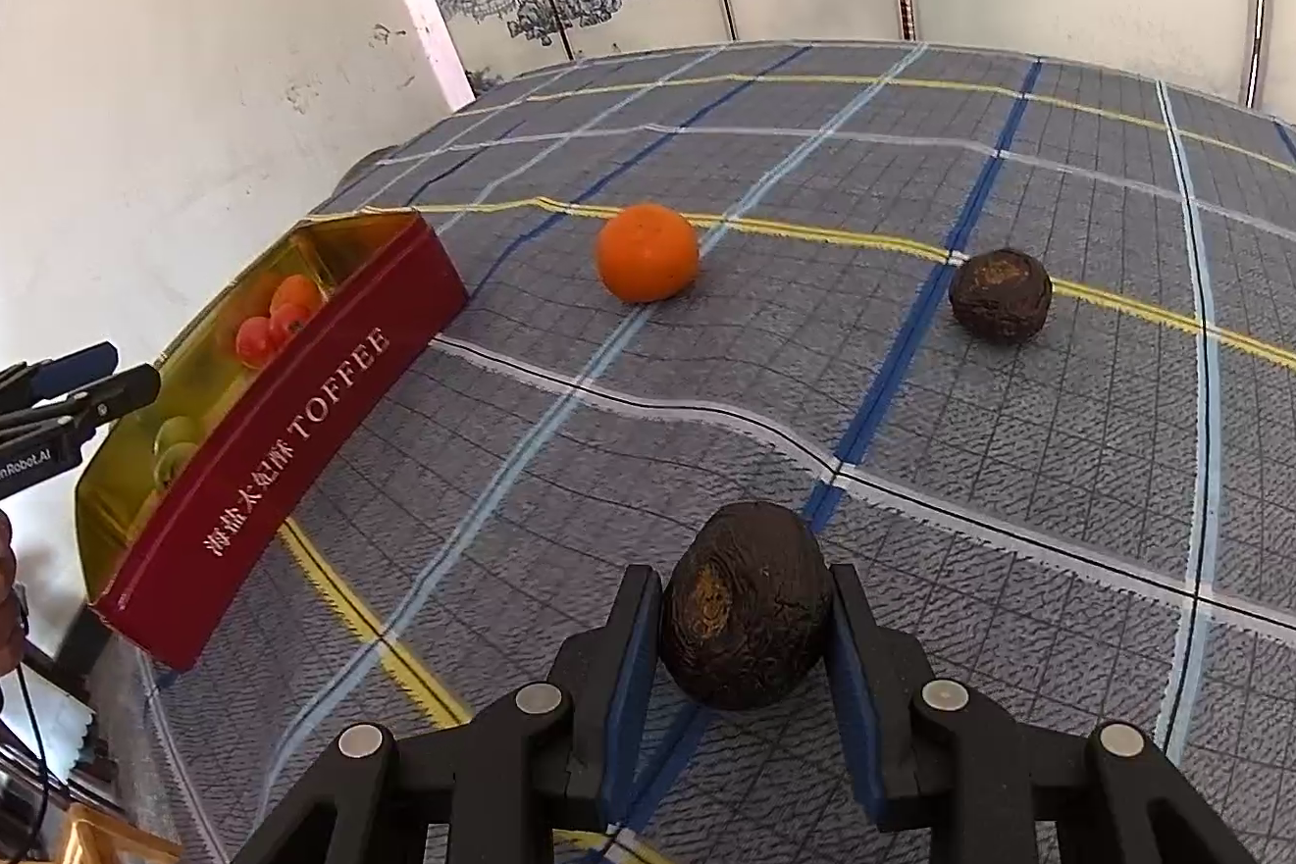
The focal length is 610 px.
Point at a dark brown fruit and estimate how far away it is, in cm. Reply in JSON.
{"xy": [745, 614], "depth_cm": 9.6}
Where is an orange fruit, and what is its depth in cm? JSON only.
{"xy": [647, 247], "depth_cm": 21.3}
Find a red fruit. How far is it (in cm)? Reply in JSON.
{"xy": [254, 340], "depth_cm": 26.9}
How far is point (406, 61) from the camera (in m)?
1.392
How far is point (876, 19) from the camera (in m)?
0.739
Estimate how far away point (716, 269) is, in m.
0.239
